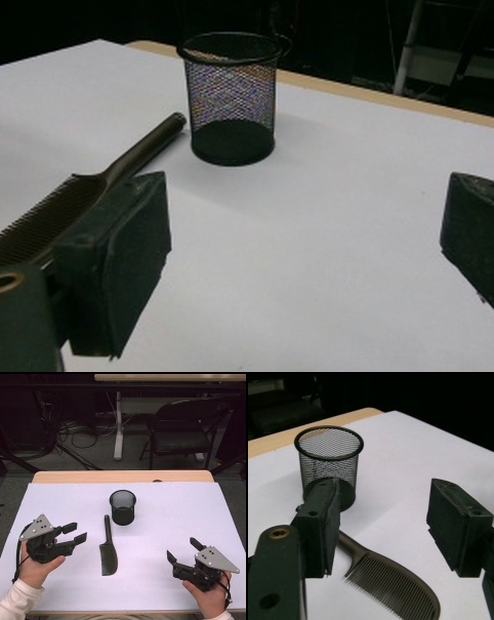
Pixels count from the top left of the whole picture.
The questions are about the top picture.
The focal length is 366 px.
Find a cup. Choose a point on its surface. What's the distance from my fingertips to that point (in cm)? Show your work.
Where the fingertips would meet: pixel (302, 197), depth ≈ 11.2 cm
Cup: pixel (232, 94), depth ≈ 29.5 cm
Ahead = object depth − fingertip depth = 29.5 − 11.2 = 18.3 cm
Right of the fingertips ≈ -4.1 cm
Down from the fingertips ≈ -6.9 cm
Distance = √(ahead² + right² + down²) = √(18.3² + (-4.1)² + (-6.9)²) = 20.0 cm
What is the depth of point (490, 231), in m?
0.08
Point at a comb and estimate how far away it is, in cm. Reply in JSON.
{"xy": [61, 212], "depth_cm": 26.5}
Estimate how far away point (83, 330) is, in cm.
6.4
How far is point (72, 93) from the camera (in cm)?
44.9
